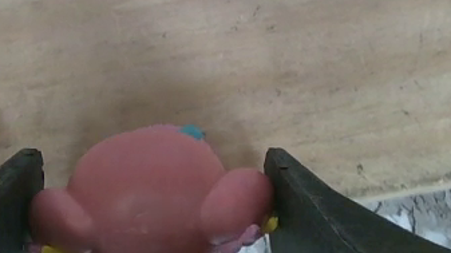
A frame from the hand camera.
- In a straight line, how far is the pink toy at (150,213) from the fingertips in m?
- approx. 0.035 meters
